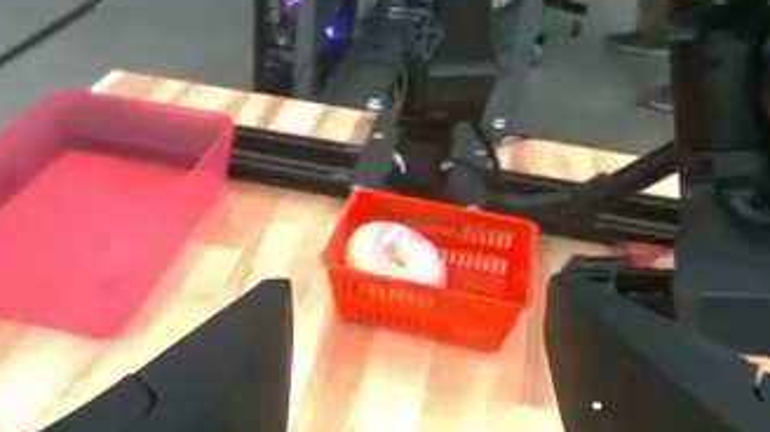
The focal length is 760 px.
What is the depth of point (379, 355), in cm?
56.7
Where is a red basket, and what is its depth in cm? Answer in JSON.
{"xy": [465, 311], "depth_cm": 55.7}
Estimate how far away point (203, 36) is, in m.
3.514
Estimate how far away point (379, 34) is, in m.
3.209
